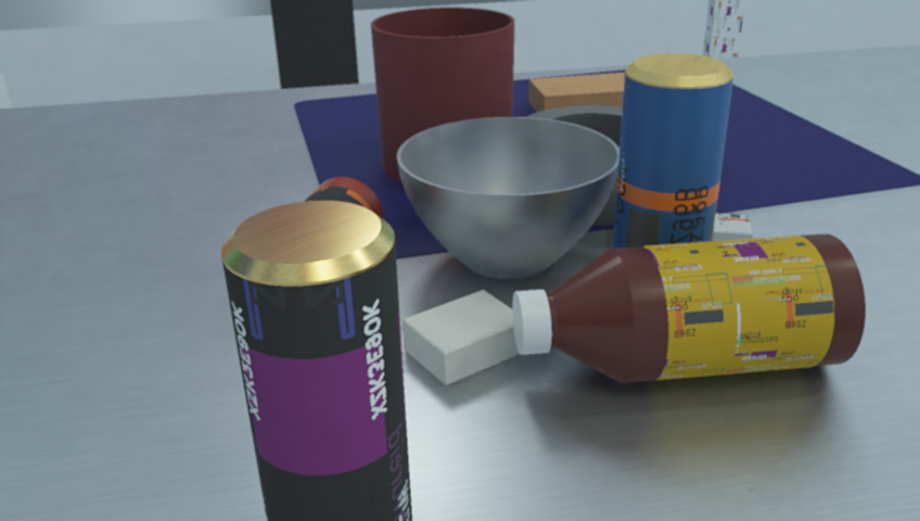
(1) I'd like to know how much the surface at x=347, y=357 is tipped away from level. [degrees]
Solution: 90 degrees
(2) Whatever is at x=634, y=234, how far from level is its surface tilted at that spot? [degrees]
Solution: 90 degrees
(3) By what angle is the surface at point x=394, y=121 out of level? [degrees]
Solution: 89 degrees
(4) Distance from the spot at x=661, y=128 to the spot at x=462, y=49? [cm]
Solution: 20.9 centimeters
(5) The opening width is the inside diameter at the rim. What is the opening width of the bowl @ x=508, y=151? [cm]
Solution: 12.7 centimeters
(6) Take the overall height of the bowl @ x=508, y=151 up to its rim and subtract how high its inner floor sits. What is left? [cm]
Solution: 6.8 centimeters
